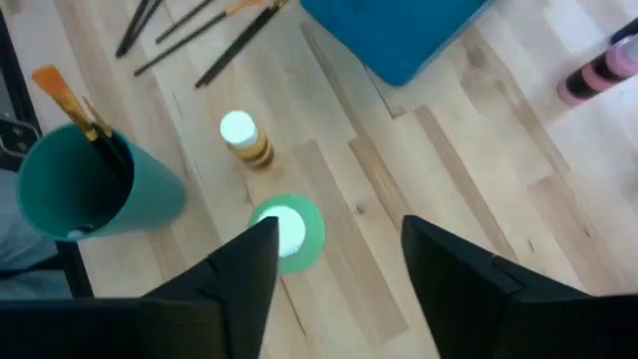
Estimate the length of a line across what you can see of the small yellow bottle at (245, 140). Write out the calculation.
Real size ≈ 3.0 cm
Edges: (235, 152), (259, 127)
Size in pixels = √((259 − 235)² + (152 − 127)²) = 35 px
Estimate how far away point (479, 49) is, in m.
0.372
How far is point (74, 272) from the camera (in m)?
0.334
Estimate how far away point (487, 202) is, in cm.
33.8
